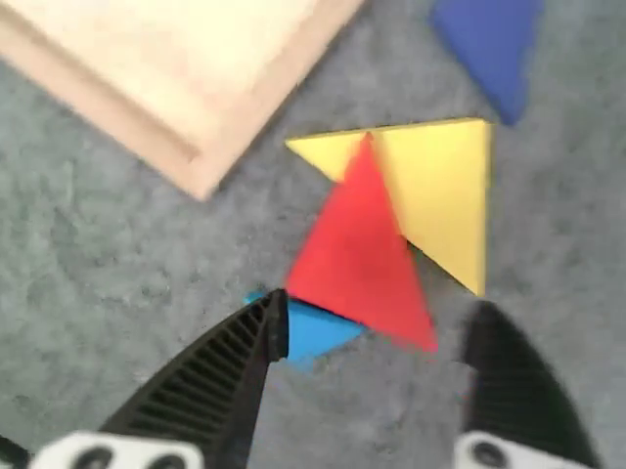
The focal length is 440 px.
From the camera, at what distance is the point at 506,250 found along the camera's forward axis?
18.3 centimetres

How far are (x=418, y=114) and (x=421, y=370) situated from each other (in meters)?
0.11

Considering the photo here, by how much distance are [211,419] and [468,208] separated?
124 mm

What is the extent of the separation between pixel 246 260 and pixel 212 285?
1.7 cm

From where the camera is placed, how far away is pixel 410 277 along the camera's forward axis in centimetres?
17.1

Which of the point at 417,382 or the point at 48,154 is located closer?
the point at 48,154

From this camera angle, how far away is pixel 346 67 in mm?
154

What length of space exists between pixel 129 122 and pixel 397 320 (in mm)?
122

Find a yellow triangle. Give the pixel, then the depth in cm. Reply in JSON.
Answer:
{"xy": [440, 185], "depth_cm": 16.4}

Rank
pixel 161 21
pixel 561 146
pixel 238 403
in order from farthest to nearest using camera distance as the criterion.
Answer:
pixel 561 146 → pixel 161 21 → pixel 238 403

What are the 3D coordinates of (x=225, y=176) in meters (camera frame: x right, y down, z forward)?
(-0.031, -0.020, 0.164)

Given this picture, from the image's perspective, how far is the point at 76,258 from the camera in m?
0.17

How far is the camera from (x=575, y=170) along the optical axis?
0.17 metres

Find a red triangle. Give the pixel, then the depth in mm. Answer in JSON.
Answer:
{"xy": [357, 255], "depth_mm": 166}

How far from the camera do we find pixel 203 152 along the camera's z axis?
15.0cm

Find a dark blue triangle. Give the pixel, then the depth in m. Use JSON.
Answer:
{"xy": [489, 34], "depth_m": 0.148}

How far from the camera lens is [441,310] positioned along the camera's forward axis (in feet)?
0.62

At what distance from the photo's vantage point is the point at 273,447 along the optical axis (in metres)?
0.21

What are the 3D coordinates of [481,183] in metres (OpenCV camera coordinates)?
(0.064, -0.017, 0.166)

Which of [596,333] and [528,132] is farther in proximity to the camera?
[596,333]
